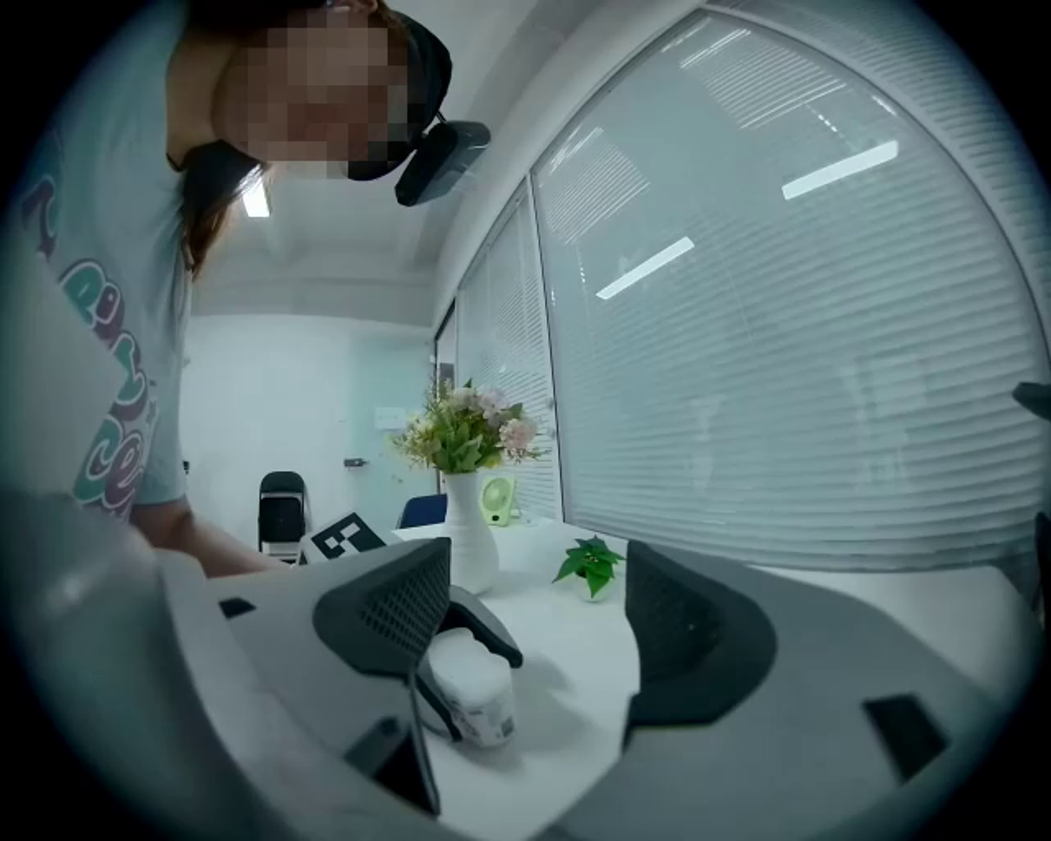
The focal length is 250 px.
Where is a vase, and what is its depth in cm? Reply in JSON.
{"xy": [470, 551], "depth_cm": 35.1}
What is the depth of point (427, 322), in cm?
249.7
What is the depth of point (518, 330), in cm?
99.1
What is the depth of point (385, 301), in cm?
226.9
